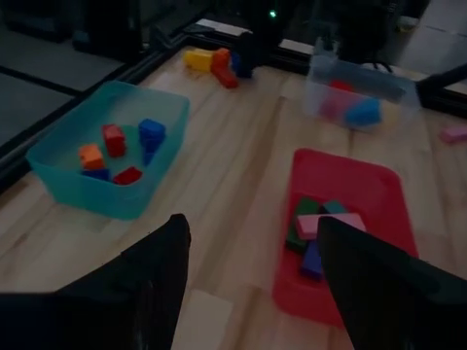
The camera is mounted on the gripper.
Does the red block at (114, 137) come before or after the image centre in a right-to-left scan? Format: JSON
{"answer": "after"}

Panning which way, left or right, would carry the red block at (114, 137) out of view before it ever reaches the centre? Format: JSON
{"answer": "right"}

